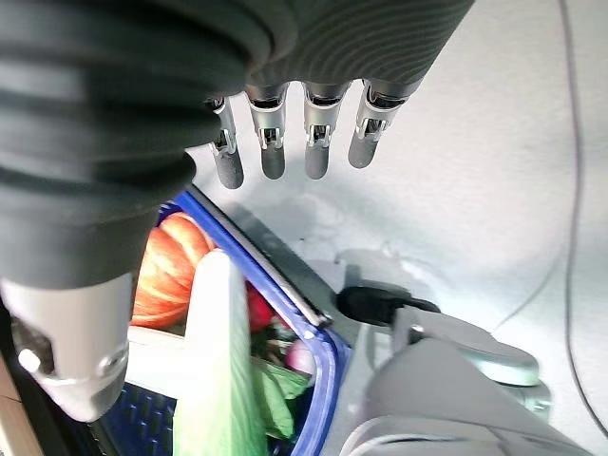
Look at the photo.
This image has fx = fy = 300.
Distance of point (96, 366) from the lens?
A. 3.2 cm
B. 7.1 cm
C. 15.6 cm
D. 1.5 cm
B. 7.1 cm
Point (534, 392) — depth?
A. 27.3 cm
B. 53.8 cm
A. 27.3 cm
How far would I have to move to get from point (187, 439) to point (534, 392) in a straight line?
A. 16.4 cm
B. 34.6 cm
B. 34.6 cm
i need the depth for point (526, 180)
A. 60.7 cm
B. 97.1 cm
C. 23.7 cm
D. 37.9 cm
A. 60.7 cm
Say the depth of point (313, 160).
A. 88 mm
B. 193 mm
B. 193 mm
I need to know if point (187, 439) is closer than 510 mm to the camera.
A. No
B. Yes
B. Yes
